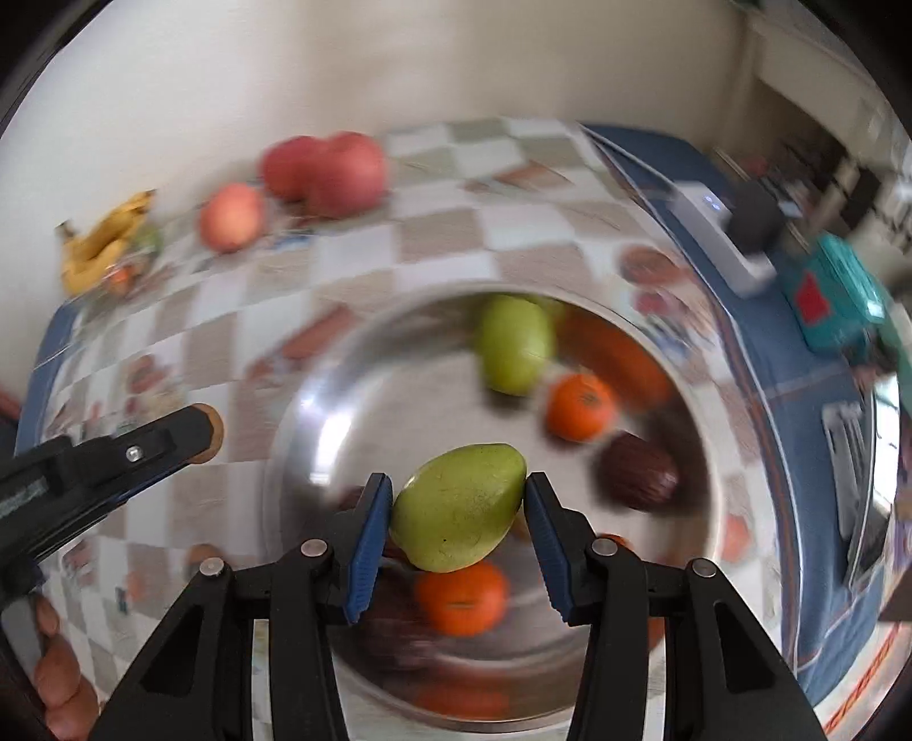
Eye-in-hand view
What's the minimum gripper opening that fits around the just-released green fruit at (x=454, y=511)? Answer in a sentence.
The estimated width of the just-released green fruit at (x=454, y=511) is 38 millimeters.
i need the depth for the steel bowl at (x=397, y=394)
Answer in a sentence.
The estimated depth of the steel bowl at (x=397, y=394) from the camera is 201 millimeters.
